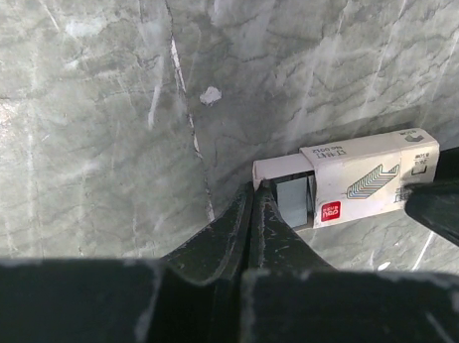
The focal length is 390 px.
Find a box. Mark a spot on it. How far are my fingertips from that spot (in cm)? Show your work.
Where the fingertips would meet: pixel (256, 194), depth: about 14.9 cm
Box: pixel (354, 179), depth: about 15.1 cm
Forward = object depth - fingertip depth = 15.1 - 14.9 = 0.2 cm
Right of the fingertips: about 3.8 cm
Down from the fingertips: about -0.5 cm
Total distance = sqrt(forward^2 + right^2 + down^2) = sqrt(0.2^2 + 3.8^2 + (-0.5)^2) = 3.8 cm
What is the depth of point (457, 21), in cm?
15.9
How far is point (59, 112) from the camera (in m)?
0.12
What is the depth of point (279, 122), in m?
0.15
